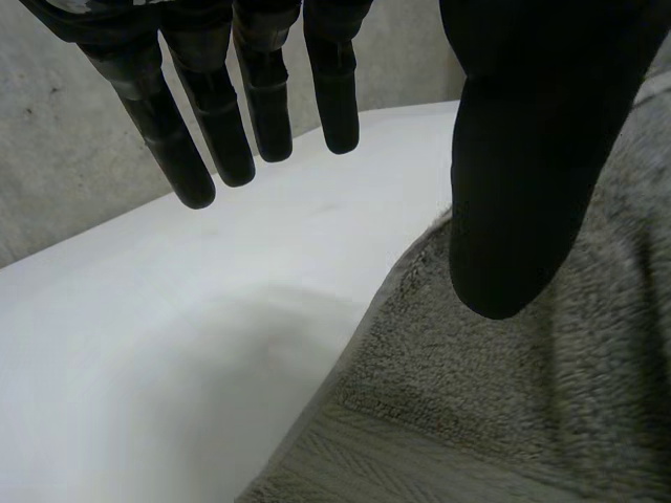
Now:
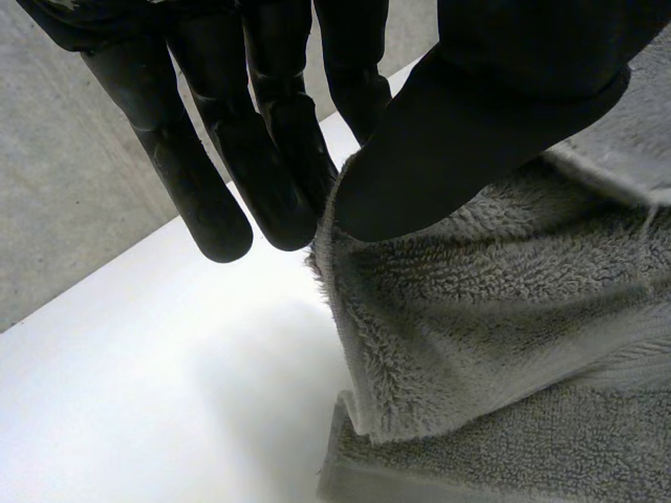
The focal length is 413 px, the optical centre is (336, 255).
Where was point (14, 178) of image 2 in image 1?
out of view
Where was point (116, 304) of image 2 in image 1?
out of view
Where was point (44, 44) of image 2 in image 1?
out of view
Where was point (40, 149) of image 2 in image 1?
out of view
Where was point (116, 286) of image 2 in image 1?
out of view
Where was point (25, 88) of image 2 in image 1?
out of view
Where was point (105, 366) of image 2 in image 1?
out of view
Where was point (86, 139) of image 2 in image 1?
out of view
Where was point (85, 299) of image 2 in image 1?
out of view
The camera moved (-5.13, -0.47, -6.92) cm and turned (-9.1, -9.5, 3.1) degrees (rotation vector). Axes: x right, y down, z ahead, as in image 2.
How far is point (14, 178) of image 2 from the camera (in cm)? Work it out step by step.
Same point in image 1: out of view, so can't triangulate
Depth ≈ 49.0 cm
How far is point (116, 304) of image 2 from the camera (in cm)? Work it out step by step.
Same point in image 1: out of view, so can't triangulate
Depth ≈ 44.7 cm
